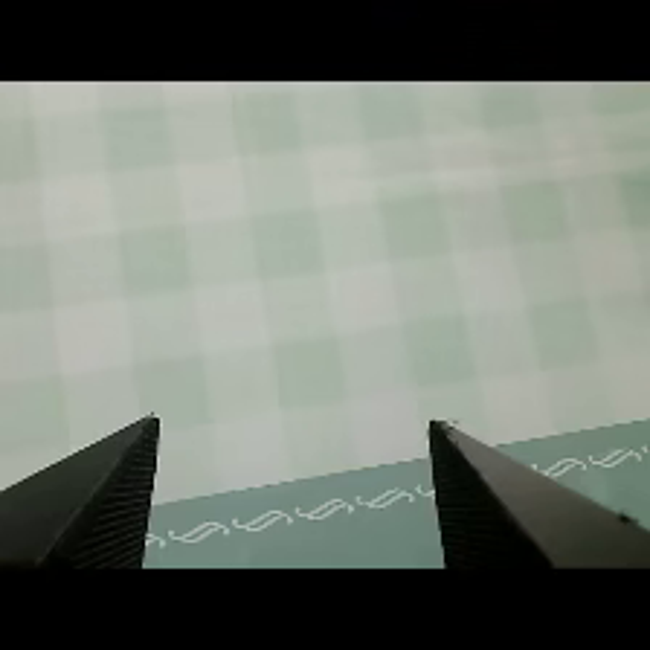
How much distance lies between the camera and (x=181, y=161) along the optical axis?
418 mm

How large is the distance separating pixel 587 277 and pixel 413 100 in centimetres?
15.6

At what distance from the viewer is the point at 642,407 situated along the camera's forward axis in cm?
41.7

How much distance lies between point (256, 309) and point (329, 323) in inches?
1.70

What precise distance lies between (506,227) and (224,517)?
24.2 cm

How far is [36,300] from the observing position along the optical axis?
1.289 feet

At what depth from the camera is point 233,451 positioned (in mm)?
388

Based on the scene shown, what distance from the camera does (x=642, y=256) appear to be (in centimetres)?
43.7

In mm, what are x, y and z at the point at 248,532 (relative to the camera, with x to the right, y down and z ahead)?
(-30, 107, 380)

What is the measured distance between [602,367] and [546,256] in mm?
75

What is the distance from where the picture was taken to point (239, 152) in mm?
423

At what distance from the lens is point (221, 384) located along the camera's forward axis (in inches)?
15.54

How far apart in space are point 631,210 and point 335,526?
27.2cm

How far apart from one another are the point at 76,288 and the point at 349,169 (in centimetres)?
17.7

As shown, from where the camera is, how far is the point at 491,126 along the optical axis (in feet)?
1.458

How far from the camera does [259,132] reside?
42.7 cm

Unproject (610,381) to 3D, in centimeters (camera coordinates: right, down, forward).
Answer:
(18.5, 2.7, 41.9)

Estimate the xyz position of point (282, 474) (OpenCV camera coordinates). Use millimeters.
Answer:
(-11, 77, 388)
